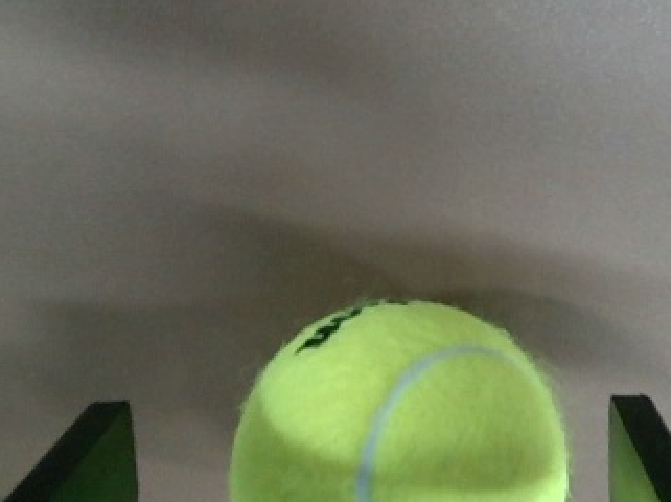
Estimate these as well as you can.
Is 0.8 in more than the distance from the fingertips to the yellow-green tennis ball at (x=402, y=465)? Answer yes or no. No
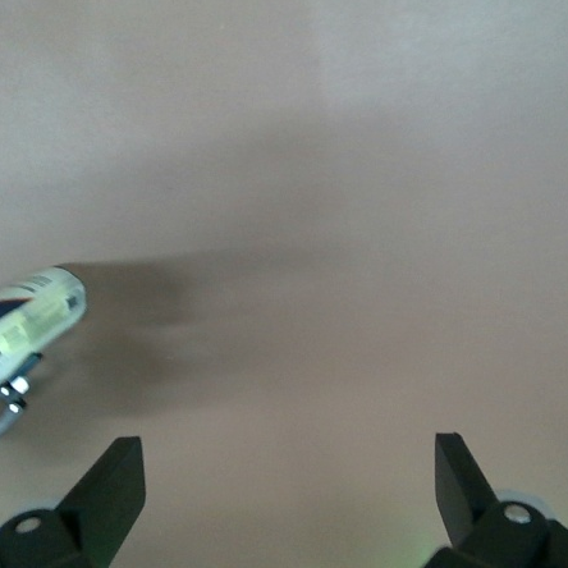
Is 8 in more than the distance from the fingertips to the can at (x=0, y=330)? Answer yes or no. No
